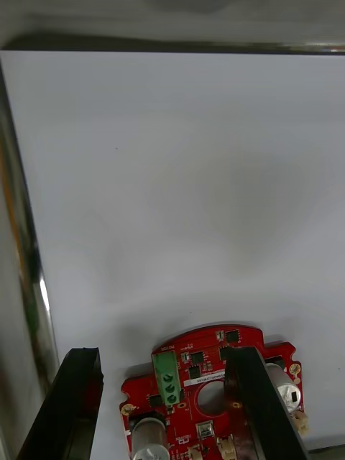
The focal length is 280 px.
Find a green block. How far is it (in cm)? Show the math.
Position in the image: (167, 375)
Edges: (156, 382), (179, 377)
Size in pixels = √((179 − 156)² + (382 − 377)²) = 24 px
Actual size ≈ 1.0 cm
Distance = focal length × actual size ÷ size in pixels = 280 × 1.0 ÷ 24 = 11.7 cm
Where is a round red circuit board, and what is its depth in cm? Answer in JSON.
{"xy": [209, 374], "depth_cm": 13.3}
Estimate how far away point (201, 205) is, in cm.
11.3
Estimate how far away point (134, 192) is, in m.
0.107
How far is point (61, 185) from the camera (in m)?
0.102
